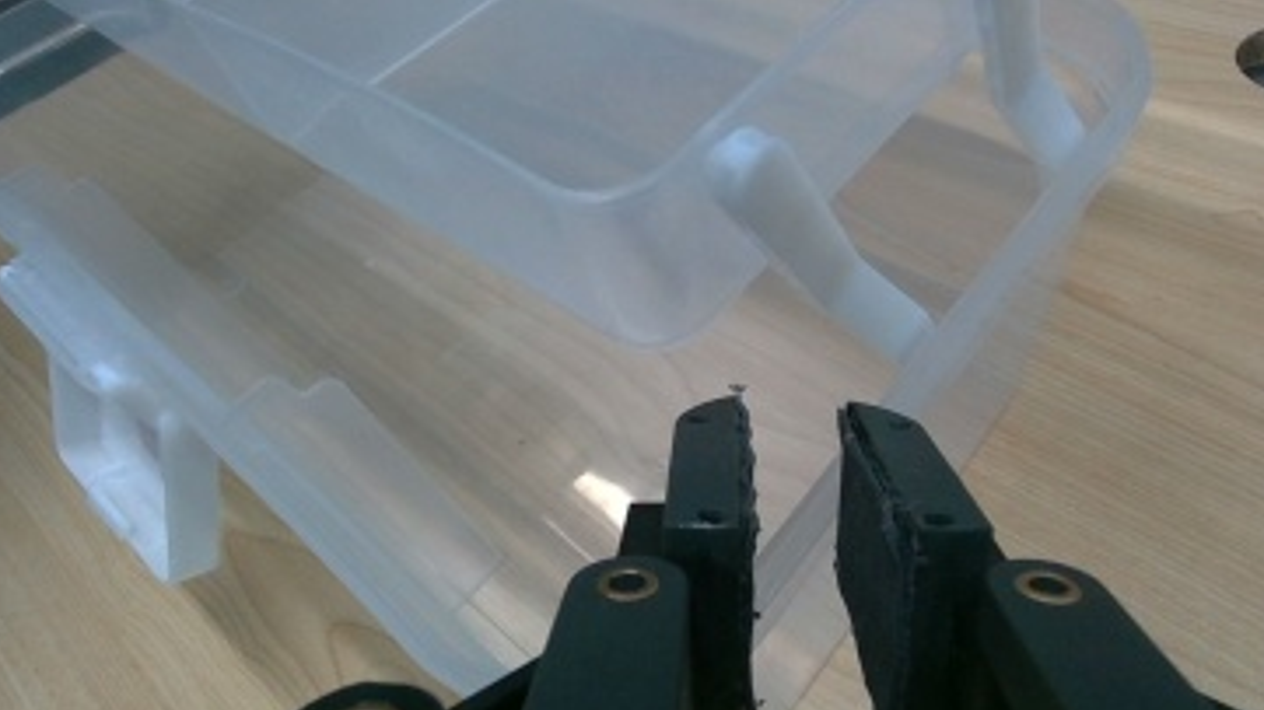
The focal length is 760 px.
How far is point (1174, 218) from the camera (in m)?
0.264
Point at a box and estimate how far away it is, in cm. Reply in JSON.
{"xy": [414, 323], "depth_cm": 28.4}
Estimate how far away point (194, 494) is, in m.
0.170
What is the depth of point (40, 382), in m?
0.294
